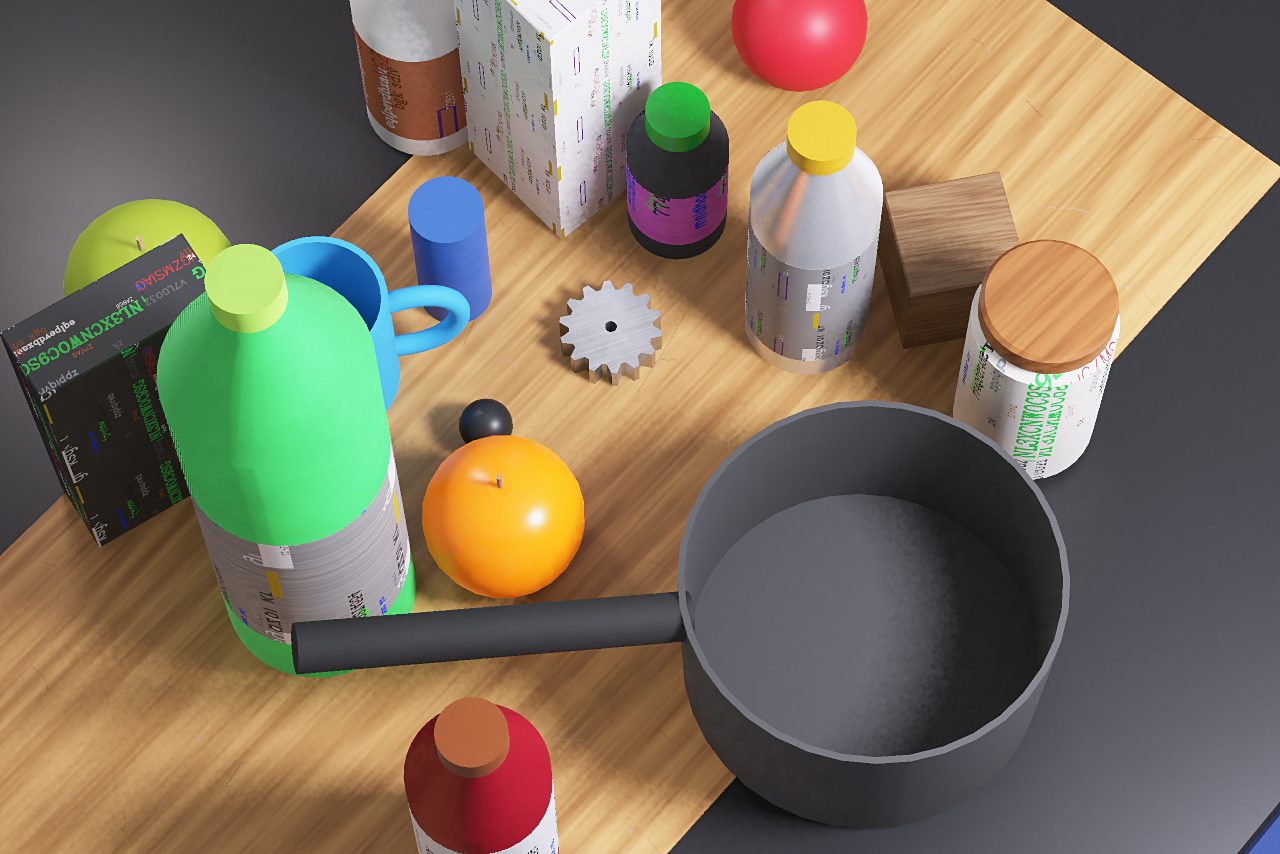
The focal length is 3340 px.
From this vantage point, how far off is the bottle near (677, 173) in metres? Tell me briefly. The camera is 1.55 m from the bottle near (677, 173).
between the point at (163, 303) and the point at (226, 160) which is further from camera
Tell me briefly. That would be the point at (226, 160).
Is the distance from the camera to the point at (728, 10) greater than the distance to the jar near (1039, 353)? yes
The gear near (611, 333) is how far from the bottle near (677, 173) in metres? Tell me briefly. Straight line: 0.09 m.
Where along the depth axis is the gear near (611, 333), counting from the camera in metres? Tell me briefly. Close to 1.59 m.
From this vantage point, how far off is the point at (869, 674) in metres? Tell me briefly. 1.53 m.
